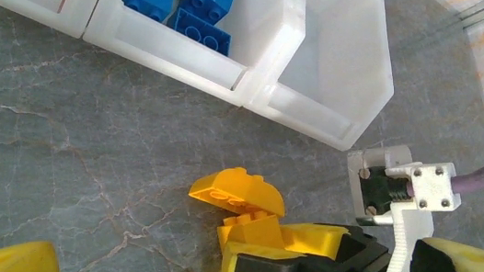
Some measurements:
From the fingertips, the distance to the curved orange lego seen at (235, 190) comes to 14.7 cm.
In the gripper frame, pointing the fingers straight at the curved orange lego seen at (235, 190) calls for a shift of 0.2 cm right and 7.2 cm down.
